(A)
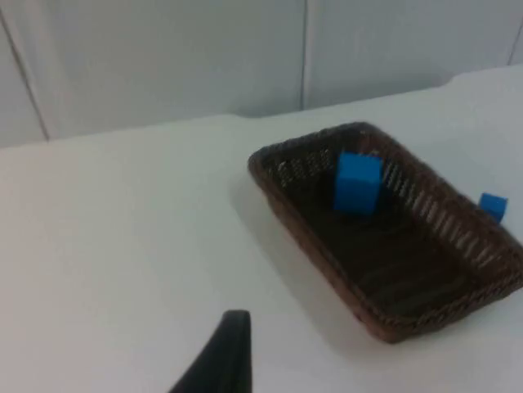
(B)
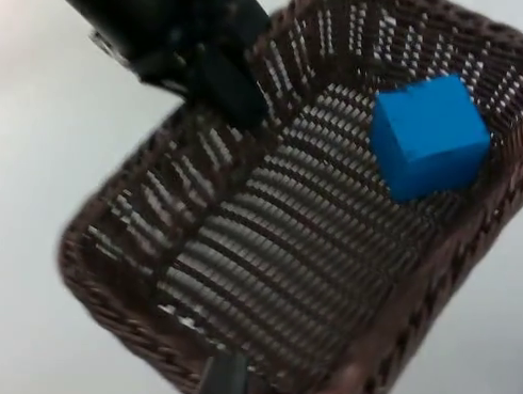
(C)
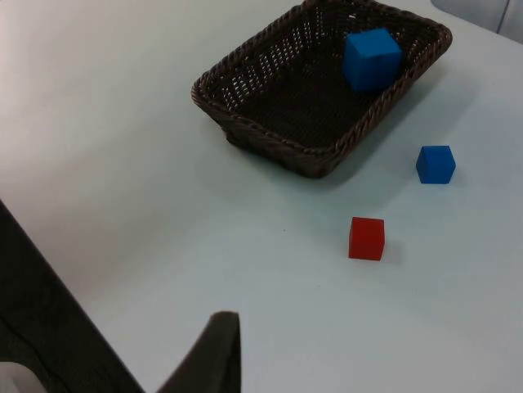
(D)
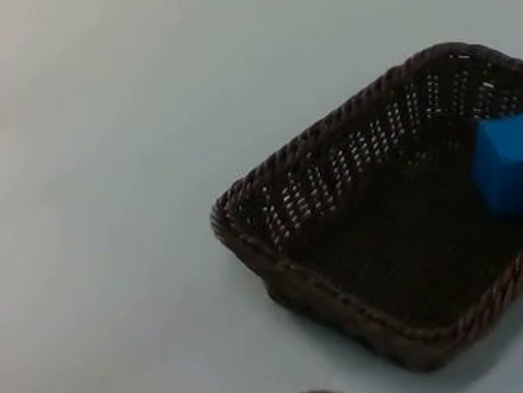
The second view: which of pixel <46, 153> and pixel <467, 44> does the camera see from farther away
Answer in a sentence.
I'd go with pixel <46, 153>.
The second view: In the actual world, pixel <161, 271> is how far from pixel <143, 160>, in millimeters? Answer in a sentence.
I get 90 millimeters.
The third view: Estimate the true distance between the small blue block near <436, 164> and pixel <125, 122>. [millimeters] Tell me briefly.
Around 365 millimeters.
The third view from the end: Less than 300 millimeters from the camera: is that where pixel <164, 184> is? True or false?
false
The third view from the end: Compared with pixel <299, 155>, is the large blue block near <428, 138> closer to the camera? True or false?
true
